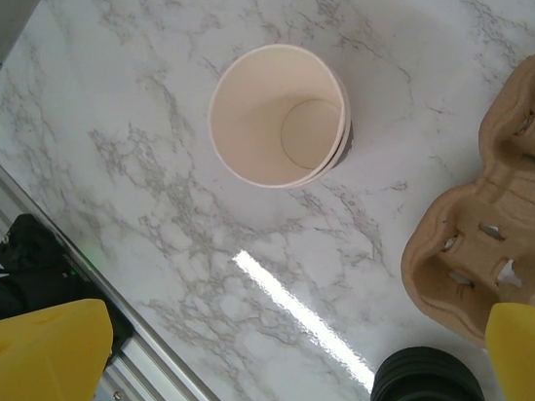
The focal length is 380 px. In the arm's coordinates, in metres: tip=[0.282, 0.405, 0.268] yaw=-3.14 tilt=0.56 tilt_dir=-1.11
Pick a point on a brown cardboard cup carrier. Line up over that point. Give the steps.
Brown cardboard cup carrier: at (494, 241)
Going straight down, the gripper lands at: (377, 232)
Gap right in the picture ~ 0.091 m
Gap up in the picture ~ -0.004 m
Picture right, in the arm's axes = (cos(yaw), sin(yaw)) = (cos(-3.14), sin(-3.14)) = (-1.000, -0.002)
Picture up, in the arm's axes = (-sin(yaw), cos(yaw)) = (0.002, -1.000)
Move = gap right * picture right + gap up * picture up = 0.091 * (-1.000, -0.002) + (-0.004) * (0.002, -1.000) = (-0.091, 0.004) m
Target = tip + move = (0.282, 0.405) + (-0.091, 0.004) = (0.191, 0.409) m
Distance to move = sqrt((-0.091)**2 + 0.004**2) = 0.091 m
Lined up before the move (within 0.02 m)? 0.091 >= 0.02, so no
